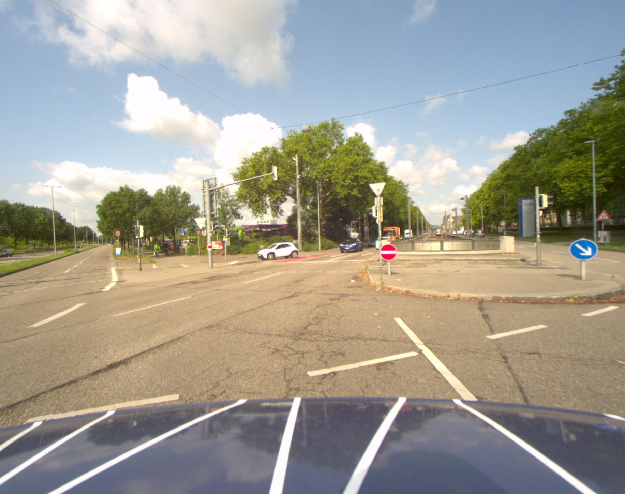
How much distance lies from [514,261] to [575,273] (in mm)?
3524

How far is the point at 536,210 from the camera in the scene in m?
46.9

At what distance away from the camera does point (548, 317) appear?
6.67 meters

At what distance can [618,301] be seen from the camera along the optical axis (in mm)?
7991

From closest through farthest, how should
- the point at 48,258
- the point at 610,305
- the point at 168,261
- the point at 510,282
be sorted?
the point at 610,305 < the point at 510,282 < the point at 168,261 < the point at 48,258

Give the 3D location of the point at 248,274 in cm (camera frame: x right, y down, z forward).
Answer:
(-357, 148, 1682)

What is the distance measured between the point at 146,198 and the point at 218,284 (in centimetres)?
2729

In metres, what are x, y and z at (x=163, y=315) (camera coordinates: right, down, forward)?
(-3.85, 1.76, 7.81)

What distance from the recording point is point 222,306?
8.61m

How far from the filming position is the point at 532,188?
50609 millimetres

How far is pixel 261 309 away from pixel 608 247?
28.8m

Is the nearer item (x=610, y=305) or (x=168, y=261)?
(x=610, y=305)

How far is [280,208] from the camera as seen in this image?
3768cm

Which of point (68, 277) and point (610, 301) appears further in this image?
point (68, 277)

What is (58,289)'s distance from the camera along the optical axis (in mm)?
13134

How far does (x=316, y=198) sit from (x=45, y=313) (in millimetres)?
37150

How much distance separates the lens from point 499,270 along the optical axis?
47.6 feet

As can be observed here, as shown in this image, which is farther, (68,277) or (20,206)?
(20,206)

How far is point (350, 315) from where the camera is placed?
25.1ft

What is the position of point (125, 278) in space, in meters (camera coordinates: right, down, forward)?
(-10.86, 1.80, 17.49)

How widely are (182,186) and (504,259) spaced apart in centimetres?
3976

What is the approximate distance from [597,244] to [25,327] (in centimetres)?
3883

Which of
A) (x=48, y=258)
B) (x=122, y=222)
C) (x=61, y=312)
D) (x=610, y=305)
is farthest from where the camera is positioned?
(x=122, y=222)
